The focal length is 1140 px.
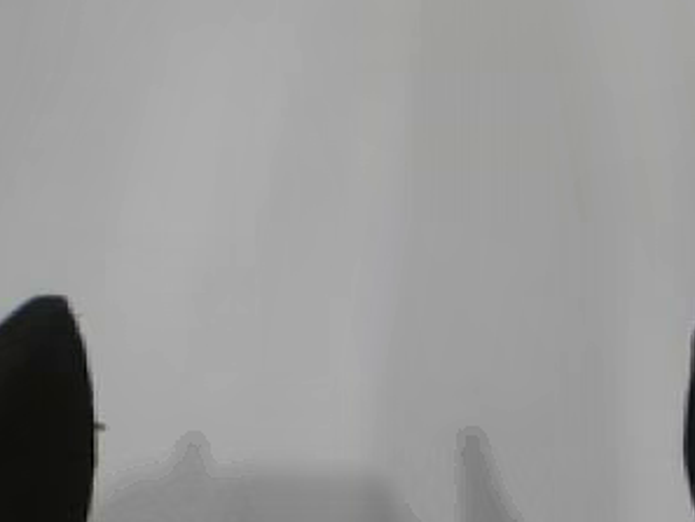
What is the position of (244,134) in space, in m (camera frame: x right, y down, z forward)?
(-0.031, -0.038, 0.347)

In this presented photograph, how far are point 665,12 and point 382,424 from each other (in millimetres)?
171

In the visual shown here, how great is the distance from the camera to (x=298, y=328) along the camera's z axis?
31.7cm

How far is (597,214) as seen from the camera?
1.097 ft

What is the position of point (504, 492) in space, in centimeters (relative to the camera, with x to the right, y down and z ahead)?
(4.0, 5.8, 29.5)

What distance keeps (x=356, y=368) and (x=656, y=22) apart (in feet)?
0.517

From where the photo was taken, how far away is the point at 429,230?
331mm

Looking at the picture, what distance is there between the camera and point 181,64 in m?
0.360

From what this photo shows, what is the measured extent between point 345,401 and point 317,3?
0.139 metres

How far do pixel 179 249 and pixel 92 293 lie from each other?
0.026 m

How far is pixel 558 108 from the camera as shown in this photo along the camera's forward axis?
13.88 inches

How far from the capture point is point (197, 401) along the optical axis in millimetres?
307

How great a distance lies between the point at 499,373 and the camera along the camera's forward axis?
0.310 m

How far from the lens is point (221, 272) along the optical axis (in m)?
0.325

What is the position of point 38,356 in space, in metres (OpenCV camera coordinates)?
(-0.028, 0.009, 0.108)

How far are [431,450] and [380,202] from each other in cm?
7.6

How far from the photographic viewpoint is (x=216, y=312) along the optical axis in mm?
319

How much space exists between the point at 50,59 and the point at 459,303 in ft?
0.493
